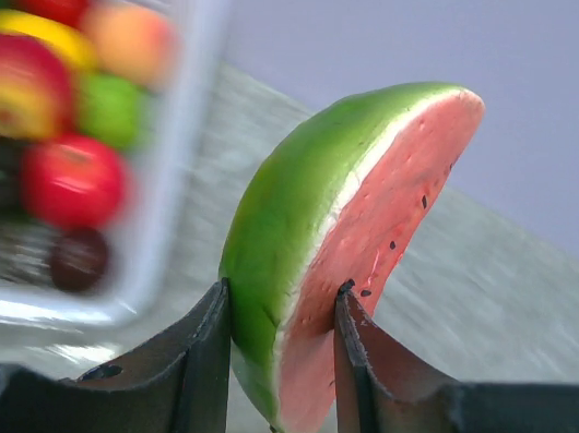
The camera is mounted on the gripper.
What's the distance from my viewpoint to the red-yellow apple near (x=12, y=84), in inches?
Approx. 11.4 in

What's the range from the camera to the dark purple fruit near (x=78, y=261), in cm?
Approx. 31.9 cm

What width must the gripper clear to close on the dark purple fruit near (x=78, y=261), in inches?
Approx. 1.7 in

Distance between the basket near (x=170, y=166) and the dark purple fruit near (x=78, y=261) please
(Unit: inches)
Approx. 3.9 in

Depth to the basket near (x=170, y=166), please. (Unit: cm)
Approx. 33.1 cm

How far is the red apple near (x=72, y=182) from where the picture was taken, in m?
Approx. 0.318 m

